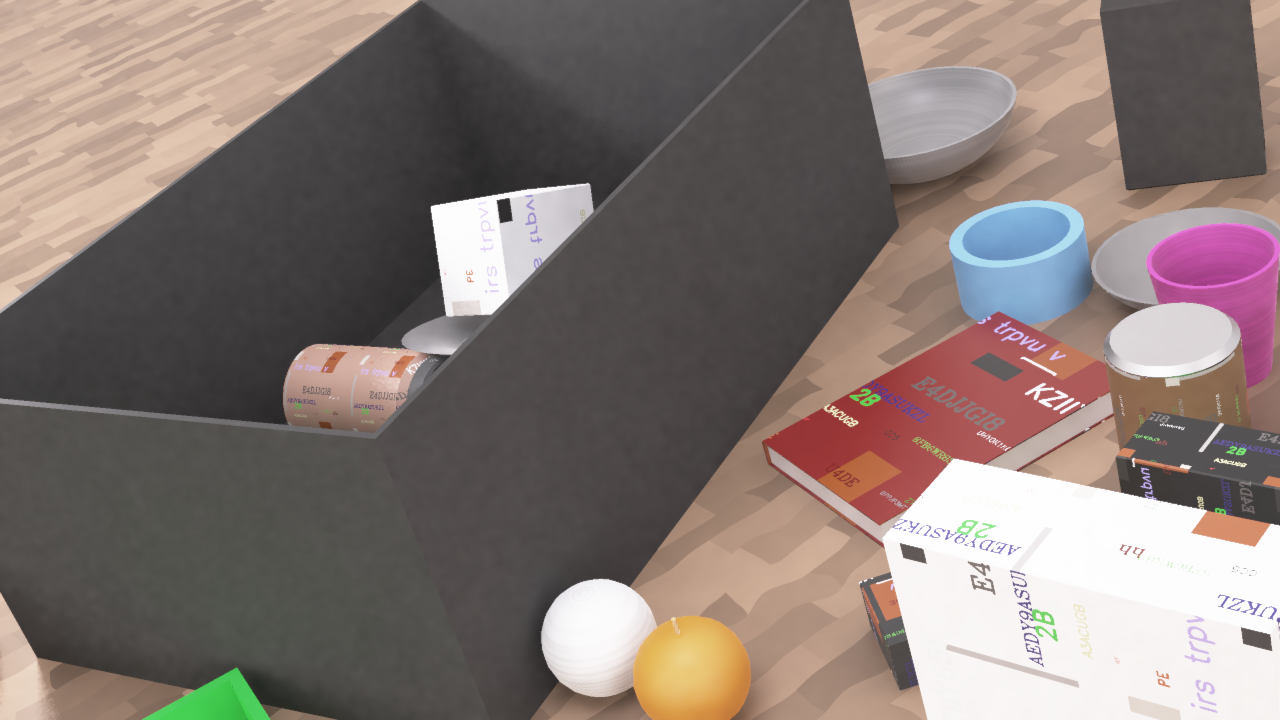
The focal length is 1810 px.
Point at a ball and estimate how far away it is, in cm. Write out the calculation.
Location: (596, 636)
Edge pixels: (573, 690), (616, 582)
Apparent span = √((616 - 573)² + (690 - 582)²) = 116 px
True span ≈ 6.5 cm
Depth = focal length × true span / apparent span = 1810 × 6.5 / 116 = 101.4 cm
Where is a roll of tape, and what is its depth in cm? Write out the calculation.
Location: (1023, 279)
Edge pixels: (955, 274), (1088, 252)
Apparent span = √((1088 - 955)² + (274 - 252)²) = 135 px
True span ≈ 9.2 cm
Depth = focal length × true span / apparent span = 1810 × 9.2 / 135 = 123.3 cm
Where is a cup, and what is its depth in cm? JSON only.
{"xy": [1223, 264], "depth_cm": 115.3}
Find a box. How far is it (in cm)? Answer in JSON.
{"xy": [502, 242], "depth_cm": 132.8}
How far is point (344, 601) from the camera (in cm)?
101.7
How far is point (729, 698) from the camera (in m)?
0.970
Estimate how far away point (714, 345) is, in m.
1.203
